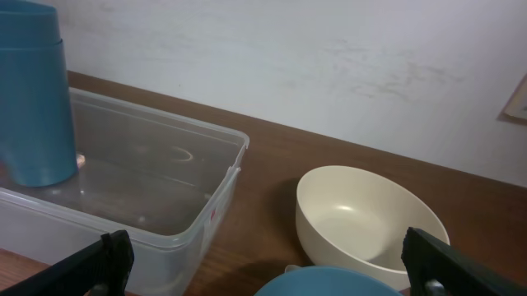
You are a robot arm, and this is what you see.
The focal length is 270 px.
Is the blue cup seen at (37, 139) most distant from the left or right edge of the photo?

right

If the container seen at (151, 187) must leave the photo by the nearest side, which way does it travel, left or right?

left

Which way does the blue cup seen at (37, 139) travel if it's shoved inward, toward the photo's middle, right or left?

right

